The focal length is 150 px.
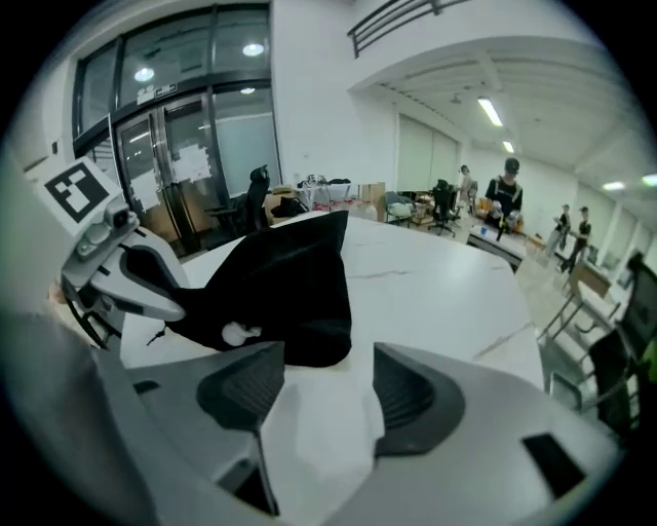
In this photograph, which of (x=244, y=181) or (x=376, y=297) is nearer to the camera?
(x=376, y=297)

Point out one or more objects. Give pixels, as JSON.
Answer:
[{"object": "bag", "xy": [287, 284]}]

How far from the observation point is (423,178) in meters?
3.511

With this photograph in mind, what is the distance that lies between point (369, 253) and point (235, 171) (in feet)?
8.651

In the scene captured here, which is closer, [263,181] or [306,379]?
[306,379]

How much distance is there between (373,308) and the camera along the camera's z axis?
209mm

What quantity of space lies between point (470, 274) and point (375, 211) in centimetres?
199.5

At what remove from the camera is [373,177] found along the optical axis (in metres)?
2.724

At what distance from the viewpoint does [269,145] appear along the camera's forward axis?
6.471 ft

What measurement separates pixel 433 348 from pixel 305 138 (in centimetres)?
272.6

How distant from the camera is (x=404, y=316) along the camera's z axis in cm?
19.2

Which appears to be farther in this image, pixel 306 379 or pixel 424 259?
pixel 424 259

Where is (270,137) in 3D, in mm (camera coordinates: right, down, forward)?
(-924, -1991, 1913)

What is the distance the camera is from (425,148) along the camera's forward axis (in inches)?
120.95

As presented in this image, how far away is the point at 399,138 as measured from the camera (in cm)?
263.2

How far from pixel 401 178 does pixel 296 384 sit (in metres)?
4.127

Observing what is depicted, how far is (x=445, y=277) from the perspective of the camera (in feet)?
0.827

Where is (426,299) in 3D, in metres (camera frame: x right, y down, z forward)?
(0.148, 0.052, 0.214)
